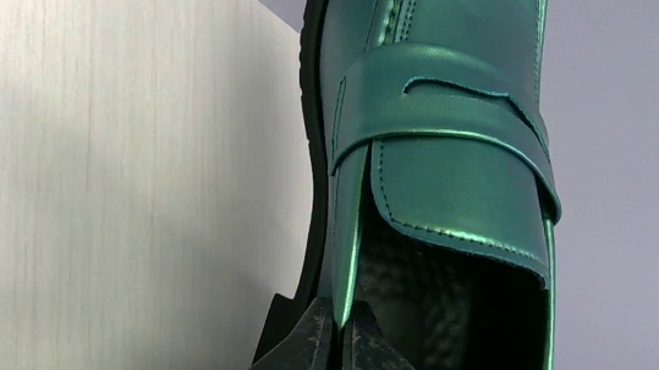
Tell me the sideways offset of the pale board at [126, 177] relative to the end effector.
Maybe 7.5 centimetres to the left.

Is the pale board at [126, 177] beyond where the jaws end up after a 2 centimetres advance along their pointing direction? (Y/N)
Y

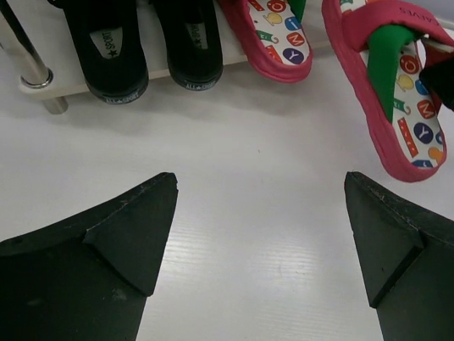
Tell me the sideways offset of the black strap shoes at [102, 19] relative to the end effector.
Maybe 18.4 centimetres to the left.

Is the black strap shoes at [102, 19] beyond where the jaws end up after a 10 centimetres advance along their pointing direction? (Y/N)
Y

